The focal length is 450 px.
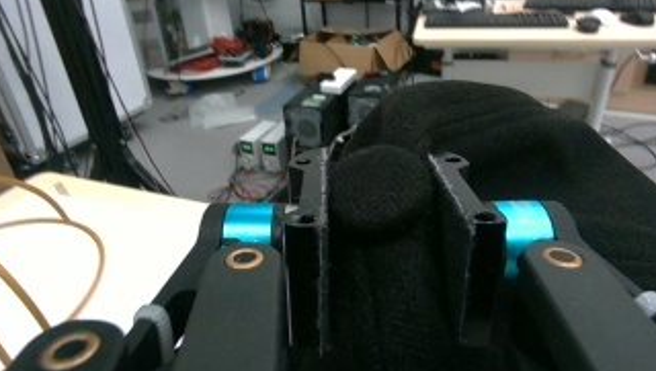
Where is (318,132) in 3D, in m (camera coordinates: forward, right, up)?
(1.709, -0.036, 0.207)

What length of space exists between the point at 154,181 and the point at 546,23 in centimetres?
145.9

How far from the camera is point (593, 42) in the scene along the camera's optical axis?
1334mm

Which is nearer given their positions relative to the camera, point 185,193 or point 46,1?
point 46,1

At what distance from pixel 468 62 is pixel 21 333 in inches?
67.73

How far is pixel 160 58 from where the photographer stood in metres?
2.96

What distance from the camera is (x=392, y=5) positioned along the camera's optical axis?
10.559ft

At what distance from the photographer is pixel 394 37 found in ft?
8.85

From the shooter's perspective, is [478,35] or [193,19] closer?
[478,35]

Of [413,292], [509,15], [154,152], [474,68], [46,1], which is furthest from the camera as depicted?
[154,152]

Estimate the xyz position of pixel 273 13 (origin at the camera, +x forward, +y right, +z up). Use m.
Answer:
(3.554, -0.443, 1.405)

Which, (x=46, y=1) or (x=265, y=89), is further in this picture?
(x=265, y=89)

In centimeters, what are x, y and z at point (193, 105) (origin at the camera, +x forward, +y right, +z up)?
(272.0, -82.8, 49.5)

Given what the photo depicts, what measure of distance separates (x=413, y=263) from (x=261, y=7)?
377.6cm

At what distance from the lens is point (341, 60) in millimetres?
2586

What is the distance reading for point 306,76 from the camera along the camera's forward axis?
2940 millimetres

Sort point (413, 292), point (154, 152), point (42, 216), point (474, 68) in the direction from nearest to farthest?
point (413, 292) → point (42, 216) → point (474, 68) → point (154, 152)

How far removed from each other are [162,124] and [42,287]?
215.0cm

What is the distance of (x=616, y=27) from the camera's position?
55.42 inches

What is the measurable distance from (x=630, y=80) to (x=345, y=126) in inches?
67.74

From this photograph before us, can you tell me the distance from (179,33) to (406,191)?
3332 mm

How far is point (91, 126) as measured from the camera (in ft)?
4.82

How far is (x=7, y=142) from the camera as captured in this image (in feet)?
6.29
